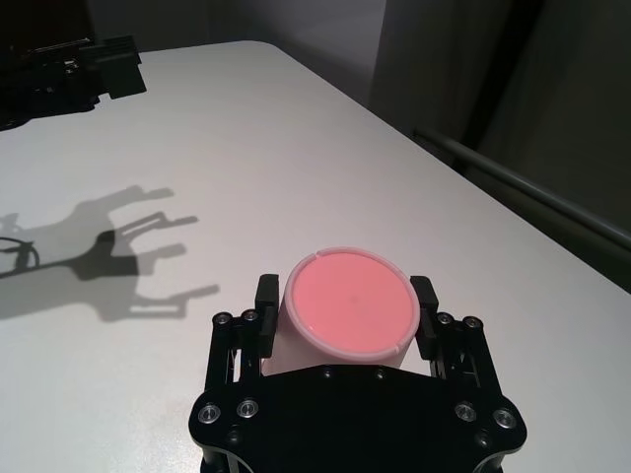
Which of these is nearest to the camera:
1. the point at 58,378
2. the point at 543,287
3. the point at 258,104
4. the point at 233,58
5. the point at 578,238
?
the point at 58,378

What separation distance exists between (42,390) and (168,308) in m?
0.086

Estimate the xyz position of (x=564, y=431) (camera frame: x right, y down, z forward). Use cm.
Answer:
(15.5, 12.0, 24.2)

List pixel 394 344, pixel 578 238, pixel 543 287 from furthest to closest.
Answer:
pixel 578 238, pixel 543 287, pixel 394 344

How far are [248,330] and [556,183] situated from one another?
829 millimetres

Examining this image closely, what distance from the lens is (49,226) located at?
0.328 meters

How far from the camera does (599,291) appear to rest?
0.329m

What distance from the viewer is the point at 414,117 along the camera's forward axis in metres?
0.726

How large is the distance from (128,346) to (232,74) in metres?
0.453

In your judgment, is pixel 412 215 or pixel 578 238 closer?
pixel 412 215

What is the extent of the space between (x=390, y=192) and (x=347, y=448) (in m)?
0.330

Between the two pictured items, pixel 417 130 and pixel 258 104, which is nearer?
pixel 258 104

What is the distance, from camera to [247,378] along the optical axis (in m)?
0.124

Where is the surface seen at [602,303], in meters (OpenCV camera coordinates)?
(0.238, 0.052, 0.321)

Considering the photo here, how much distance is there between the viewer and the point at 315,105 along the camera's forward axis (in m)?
0.527

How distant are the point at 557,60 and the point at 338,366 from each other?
802 millimetres

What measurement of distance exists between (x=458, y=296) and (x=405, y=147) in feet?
0.730

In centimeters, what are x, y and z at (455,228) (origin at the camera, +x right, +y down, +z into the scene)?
(13.2, -1.2, 37.2)

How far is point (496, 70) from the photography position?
804 millimetres

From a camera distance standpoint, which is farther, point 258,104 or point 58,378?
point 258,104

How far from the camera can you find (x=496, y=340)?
0.285m

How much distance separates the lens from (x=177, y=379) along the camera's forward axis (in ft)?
0.800

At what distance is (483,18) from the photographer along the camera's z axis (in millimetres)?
692
